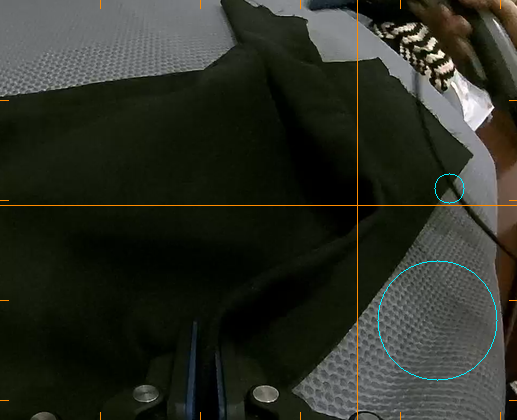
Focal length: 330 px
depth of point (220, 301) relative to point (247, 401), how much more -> 0.063 m
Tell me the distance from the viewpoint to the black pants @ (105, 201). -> 0.133 m
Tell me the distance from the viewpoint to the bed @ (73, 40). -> 0.217 m
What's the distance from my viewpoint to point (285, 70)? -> 0.221 m
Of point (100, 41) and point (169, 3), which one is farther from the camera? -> point (169, 3)
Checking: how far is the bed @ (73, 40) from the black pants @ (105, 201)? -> 0.183 m
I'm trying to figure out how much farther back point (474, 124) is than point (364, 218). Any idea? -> 0.654 m
